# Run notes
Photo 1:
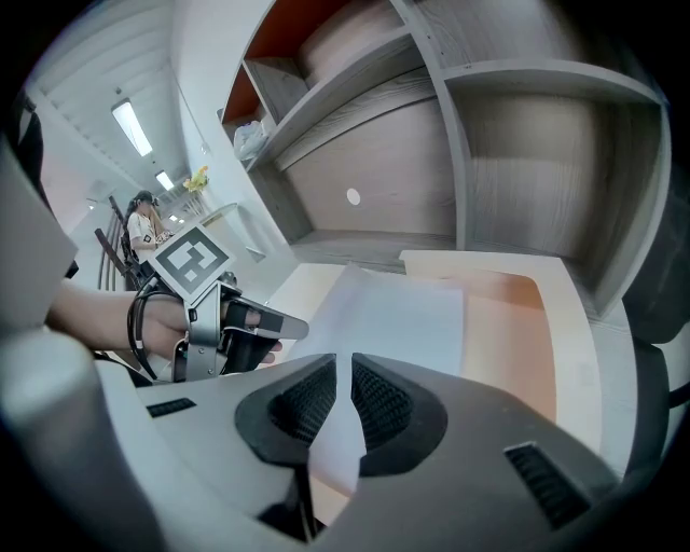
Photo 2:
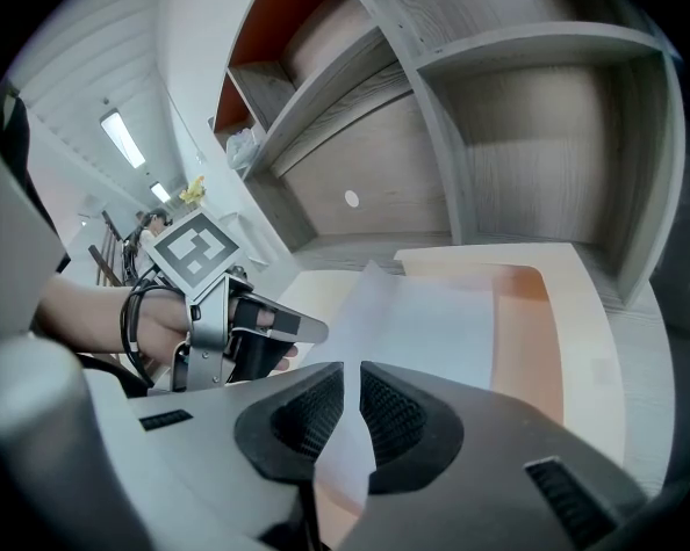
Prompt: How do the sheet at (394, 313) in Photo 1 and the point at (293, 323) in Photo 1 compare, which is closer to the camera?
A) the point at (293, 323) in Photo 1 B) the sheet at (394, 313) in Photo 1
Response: A) the point at (293, 323) in Photo 1

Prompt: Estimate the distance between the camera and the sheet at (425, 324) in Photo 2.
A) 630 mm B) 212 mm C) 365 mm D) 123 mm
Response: B) 212 mm

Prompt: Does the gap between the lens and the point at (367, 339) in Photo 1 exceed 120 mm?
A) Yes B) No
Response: A) Yes

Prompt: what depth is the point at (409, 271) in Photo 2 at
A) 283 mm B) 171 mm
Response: A) 283 mm

